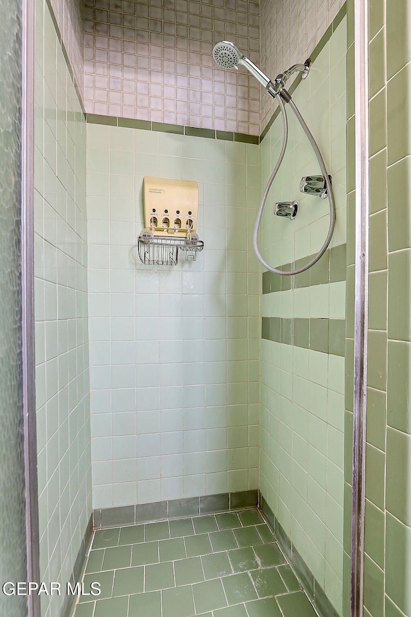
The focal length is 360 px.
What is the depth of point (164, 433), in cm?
171.4
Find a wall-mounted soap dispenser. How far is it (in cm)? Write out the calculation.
Position in the image: (169, 221)
Endpoints: (164, 265), (173, 180)
Apparent size = sqrt((173 - 164)**2 + (265 - 180)**2) = 85 px
Real size ~ 38.7 cm
Depth = focal length * real size / apparent size = 360 * 38.7 / 85 = 163.9 cm
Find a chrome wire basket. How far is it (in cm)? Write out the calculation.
Position in the image: (166, 249)
Endpoints: (139, 250), (203, 247)
Apparent size = sqrt((203 - 139)**2 + (250 - 247)**2) = 64 px
Real size ~ 30.4 cm
Depth = focal length * real size / apparent size = 360 * 30.4 / 64 = 171.0 cm
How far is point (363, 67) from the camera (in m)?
0.93
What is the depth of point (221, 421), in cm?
177.3
